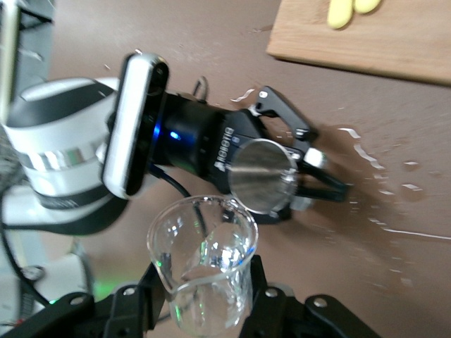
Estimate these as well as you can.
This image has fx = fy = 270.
the small metal cone-shaped cup at <263, 169>, width
4.7 cm
What's the z-distance of the small metal cone-shaped cup at <263, 169> from the camera?
19.1 cm
